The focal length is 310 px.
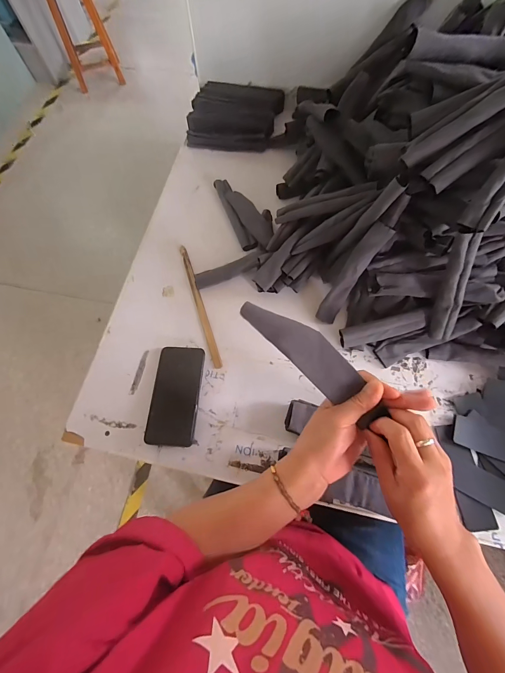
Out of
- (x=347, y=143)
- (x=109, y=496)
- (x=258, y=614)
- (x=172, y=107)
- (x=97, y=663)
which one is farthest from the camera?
(x=172, y=107)

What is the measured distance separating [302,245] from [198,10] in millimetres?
580

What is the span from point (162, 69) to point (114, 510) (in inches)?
100.33

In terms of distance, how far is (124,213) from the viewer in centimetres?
177.4

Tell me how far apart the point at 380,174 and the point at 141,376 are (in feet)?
1.677

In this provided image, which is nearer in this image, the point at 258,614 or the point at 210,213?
the point at 258,614

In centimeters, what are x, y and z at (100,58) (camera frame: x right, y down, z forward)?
(-102.1, -186.0, 205.7)

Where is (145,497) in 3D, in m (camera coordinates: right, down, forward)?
(-0.412, 0.621, 1.188)

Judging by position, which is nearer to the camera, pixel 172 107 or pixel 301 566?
pixel 301 566

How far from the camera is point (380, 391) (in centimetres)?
32.2

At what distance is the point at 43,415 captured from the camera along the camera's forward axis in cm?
127.3

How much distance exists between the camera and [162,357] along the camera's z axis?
0.544 meters

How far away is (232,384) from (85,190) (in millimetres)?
1903

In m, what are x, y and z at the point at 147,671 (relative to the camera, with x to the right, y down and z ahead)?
(-0.062, 0.197, 0.181)

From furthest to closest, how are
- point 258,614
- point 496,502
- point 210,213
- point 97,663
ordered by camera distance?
point 210,213, point 496,502, point 258,614, point 97,663

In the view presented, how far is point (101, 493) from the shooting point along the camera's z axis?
3.922 feet

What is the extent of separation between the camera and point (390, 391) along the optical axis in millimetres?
322

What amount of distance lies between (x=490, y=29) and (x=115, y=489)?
62.24 inches

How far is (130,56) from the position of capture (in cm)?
207.9

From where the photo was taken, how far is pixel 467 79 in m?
0.423

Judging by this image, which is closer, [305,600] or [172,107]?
[305,600]

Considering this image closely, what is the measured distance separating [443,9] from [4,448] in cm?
195.6

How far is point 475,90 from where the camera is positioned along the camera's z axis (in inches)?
15.49
